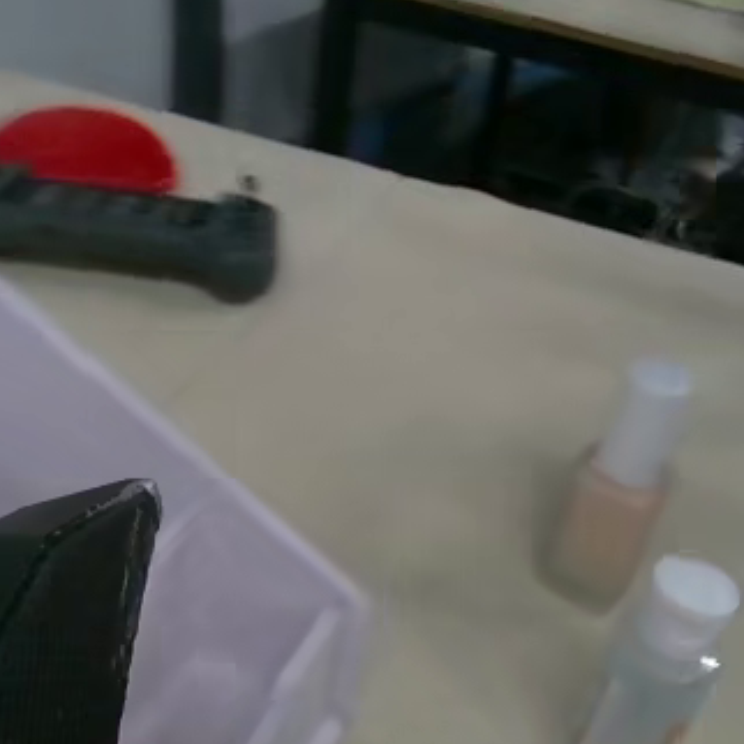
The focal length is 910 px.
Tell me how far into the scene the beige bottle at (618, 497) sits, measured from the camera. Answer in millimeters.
343 millimeters

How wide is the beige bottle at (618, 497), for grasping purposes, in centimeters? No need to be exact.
3 centimeters

